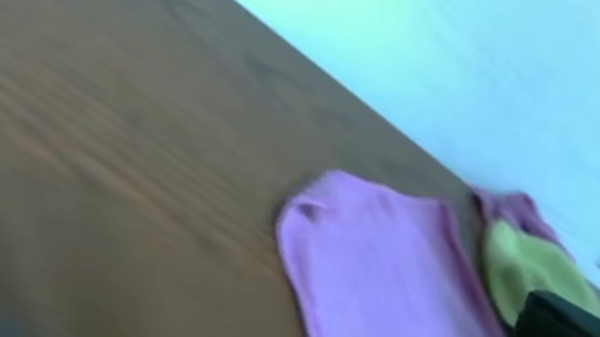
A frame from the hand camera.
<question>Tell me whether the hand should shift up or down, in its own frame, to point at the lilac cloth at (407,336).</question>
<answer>The gripper should go down.</answer>
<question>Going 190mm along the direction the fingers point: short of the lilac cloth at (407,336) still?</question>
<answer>yes</answer>
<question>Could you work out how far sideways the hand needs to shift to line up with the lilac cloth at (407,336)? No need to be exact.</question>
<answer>About 5in right, I think.</answer>
